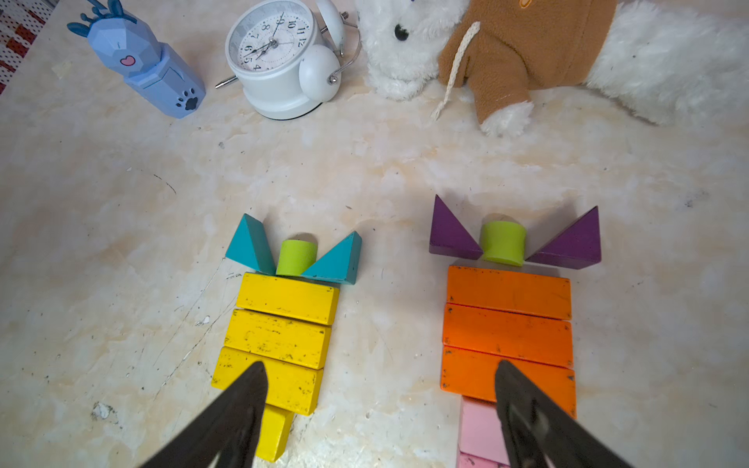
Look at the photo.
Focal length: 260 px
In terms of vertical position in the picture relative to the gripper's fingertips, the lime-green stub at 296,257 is further up.
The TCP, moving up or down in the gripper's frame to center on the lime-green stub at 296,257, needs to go 0.040 meters down.
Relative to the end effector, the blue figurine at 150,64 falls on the left.
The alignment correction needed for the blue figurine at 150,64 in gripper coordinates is 0.247 meters left and 0.111 meters up.
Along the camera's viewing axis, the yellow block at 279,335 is 0.223 meters out.
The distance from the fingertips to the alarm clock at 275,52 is 0.310 meters.
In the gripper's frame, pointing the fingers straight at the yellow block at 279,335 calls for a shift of 0.084 meters left and 0.087 meters down.
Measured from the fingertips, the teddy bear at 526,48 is 0.256 meters away.
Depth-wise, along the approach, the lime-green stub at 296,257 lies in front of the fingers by 0.141 meters.
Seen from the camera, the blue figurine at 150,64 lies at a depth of 0.283 meters.
